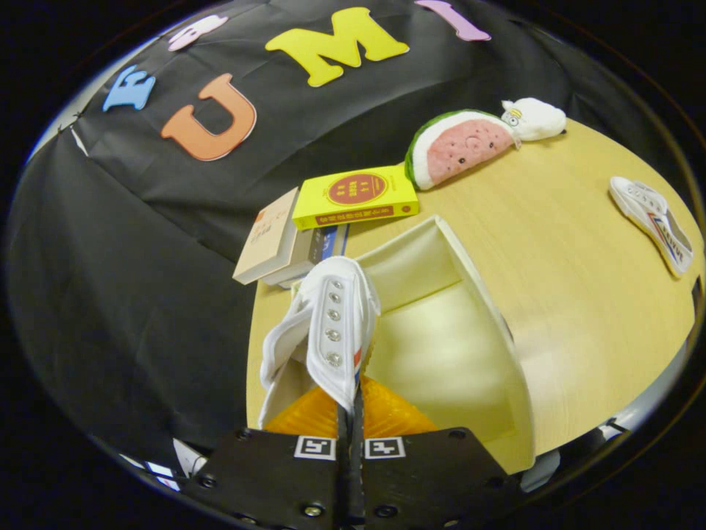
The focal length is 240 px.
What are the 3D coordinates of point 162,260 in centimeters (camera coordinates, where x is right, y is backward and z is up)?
(-68.7, -64.2, 2.4)

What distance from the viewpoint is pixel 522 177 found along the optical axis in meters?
0.386

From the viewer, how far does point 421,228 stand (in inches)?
8.58

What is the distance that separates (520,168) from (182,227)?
1.120 metres

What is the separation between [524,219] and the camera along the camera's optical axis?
0.329 m

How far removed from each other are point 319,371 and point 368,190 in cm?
46.5

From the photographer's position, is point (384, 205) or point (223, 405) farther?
point (223, 405)

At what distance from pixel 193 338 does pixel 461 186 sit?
975 mm

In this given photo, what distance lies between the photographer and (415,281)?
0.957ft

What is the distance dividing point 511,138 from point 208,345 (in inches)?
46.61

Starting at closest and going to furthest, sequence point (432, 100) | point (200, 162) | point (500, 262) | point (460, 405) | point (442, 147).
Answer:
point (460, 405) → point (500, 262) → point (442, 147) → point (432, 100) → point (200, 162)

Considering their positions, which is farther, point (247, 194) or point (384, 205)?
point (247, 194)

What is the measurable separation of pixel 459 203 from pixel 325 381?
18.23 inches

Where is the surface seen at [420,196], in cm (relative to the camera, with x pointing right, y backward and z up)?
(15.8, -52.3, 18.5)

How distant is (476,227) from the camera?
0.383m

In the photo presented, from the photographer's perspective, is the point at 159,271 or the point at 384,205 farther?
the point at 159,271

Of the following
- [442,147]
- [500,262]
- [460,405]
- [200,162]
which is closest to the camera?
[460,405]

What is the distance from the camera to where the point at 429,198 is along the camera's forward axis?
0.502m

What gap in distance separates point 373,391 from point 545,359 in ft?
0.791

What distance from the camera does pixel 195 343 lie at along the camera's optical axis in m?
0.659

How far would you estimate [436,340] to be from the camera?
0.959ft

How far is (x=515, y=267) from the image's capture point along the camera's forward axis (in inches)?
11.57

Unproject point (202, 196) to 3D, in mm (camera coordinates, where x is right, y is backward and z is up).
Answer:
(-554, -707, 292)
